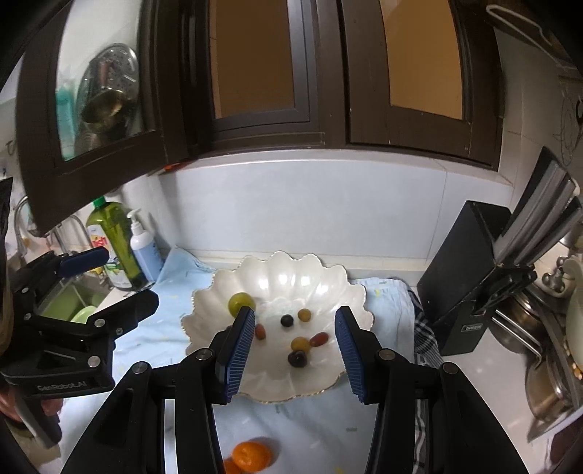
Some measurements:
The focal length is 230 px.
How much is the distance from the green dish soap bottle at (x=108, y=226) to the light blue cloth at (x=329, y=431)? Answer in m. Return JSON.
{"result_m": 0.549}
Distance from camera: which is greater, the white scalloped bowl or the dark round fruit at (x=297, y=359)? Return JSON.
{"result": "white scalloped bowl"}
